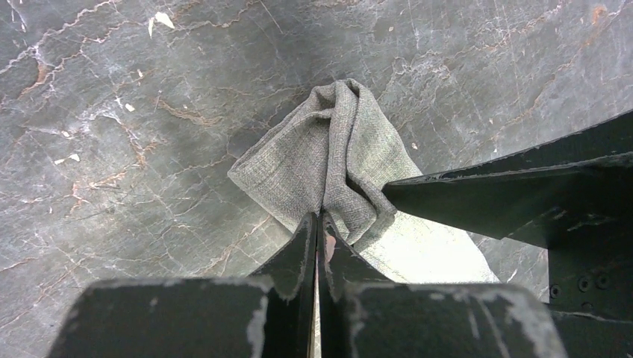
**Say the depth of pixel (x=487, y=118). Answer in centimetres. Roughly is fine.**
~24 cm

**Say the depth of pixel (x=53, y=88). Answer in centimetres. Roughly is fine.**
~13 cm

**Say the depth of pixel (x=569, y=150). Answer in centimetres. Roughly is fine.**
~11 cm

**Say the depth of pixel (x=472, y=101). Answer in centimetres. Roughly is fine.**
~23 cm

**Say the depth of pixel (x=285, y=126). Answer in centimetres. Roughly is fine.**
~15 cm

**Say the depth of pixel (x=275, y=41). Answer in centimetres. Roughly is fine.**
~16 cm

